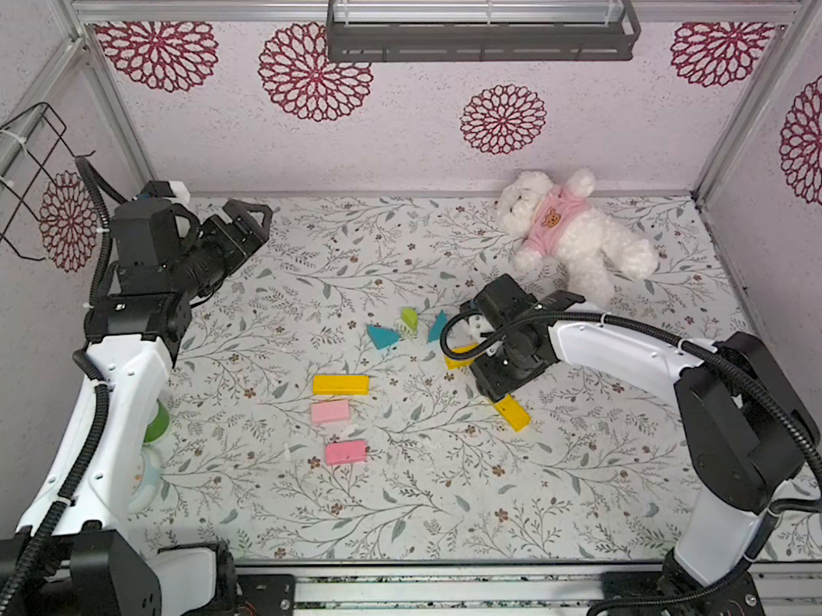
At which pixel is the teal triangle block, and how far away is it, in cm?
(384, 338), 102.2 cm
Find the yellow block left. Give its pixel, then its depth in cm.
(325, 384), 95.5 cm
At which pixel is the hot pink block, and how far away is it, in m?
(356, 453), 0.880 m
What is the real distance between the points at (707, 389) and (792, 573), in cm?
52.3
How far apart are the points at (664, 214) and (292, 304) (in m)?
0.78
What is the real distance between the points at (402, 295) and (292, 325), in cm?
20.6
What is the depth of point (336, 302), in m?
1.07
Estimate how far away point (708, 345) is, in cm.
53.2
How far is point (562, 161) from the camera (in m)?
1.23
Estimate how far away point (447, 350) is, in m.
0.79
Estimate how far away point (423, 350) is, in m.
1.01
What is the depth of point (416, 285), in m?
1.09
